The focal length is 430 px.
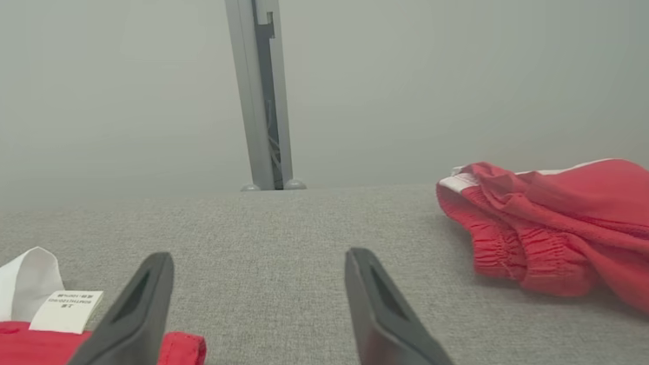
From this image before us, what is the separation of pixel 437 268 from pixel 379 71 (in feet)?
1.41

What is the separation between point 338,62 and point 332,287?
453 mm

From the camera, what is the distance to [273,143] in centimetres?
72.4

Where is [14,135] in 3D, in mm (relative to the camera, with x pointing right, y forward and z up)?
(-536, 678, 87)

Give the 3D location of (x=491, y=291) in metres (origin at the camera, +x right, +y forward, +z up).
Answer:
(0.096, 0.264, -0.064)

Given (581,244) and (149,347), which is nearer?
(149,347)

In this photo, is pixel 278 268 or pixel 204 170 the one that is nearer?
pixel 278 268

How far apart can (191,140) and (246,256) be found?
44.0cm

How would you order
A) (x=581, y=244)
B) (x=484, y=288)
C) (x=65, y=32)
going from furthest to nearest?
1. (x=65, y=32)
2. (x=484, y=288)
3. (x=581, y=244)

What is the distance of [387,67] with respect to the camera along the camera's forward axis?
65.6 cm

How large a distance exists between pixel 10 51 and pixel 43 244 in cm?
46.2

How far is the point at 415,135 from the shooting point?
70.0 centimetres

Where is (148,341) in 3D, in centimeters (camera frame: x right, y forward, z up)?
(-3.3, 7.5, -3.0)

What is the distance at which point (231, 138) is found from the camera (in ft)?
2.27

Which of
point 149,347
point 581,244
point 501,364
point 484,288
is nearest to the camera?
point 149,347

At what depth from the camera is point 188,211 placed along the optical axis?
0.38 meters

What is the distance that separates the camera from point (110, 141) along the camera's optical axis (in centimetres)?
68.8

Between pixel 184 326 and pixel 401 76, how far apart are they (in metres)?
0.52

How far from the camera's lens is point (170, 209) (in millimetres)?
388

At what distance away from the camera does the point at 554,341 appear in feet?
0.75

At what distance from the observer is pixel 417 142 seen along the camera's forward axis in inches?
27.78

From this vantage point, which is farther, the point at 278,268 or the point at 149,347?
the point at 278,268

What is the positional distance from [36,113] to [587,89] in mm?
840
